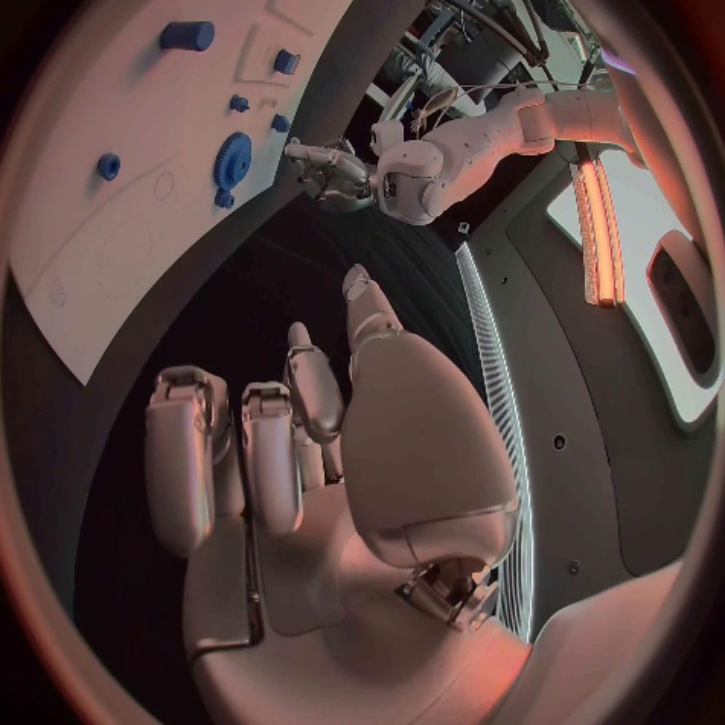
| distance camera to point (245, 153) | 0.172 m |
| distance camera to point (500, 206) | 2.005 m |
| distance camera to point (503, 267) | 1.739 m |
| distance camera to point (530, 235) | 1.489 m |
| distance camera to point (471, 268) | 2.212 m |
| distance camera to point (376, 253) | 1.243 m |
